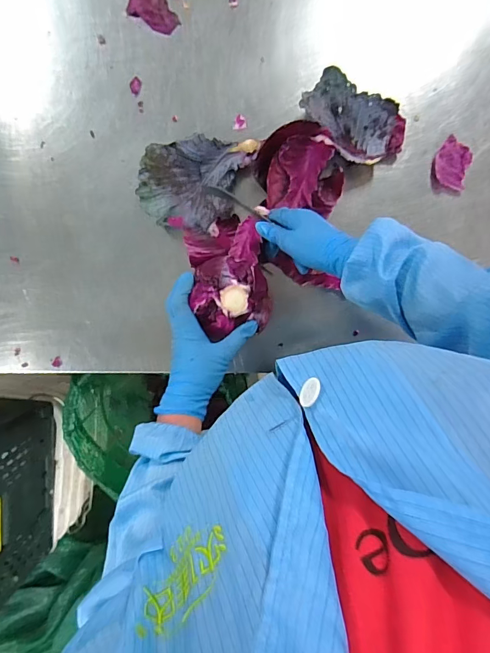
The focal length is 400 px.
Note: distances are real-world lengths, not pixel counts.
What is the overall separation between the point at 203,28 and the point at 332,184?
1.017 ft

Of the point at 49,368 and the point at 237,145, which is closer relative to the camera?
the point at 237,145

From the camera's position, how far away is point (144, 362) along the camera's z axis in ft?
2.109

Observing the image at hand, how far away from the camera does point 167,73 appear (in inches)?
23.79

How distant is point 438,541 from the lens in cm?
17.7

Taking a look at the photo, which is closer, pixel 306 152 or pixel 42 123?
pixel 306 152

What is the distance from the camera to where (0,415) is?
910 millimetres

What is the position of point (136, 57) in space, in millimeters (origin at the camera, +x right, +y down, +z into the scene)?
(-169, -419, 605)

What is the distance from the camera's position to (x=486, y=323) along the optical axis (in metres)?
0.342

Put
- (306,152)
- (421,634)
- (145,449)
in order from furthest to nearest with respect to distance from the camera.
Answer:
1. (306,152)
2. (145,449)
3. (421,634)

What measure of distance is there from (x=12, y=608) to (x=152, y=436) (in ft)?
3.994

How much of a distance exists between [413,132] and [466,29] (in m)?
0.160

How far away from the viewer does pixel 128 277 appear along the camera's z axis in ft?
2.094

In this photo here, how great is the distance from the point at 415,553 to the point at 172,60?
688mm

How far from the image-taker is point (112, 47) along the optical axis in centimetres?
60.7

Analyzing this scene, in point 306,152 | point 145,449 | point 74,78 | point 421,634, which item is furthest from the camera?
point 74,78

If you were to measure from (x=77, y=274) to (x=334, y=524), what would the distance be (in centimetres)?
57.1

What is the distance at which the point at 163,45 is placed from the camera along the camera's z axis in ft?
1.971

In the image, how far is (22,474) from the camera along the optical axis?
90.3 cm

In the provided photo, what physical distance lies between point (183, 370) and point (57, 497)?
830 mm

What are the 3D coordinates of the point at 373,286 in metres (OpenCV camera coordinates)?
(0.141, -0.044, 0.443)

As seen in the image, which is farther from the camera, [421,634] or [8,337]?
[8,337]

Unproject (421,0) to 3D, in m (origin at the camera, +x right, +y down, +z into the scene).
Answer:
(0.261, -0.484, 0.590)
